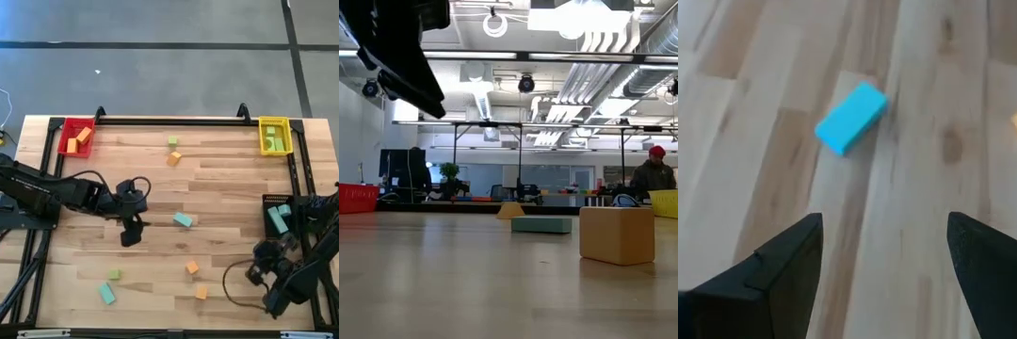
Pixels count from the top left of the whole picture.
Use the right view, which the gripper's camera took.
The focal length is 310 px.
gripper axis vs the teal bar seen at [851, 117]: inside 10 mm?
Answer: no
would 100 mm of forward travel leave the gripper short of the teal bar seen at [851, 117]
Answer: yes
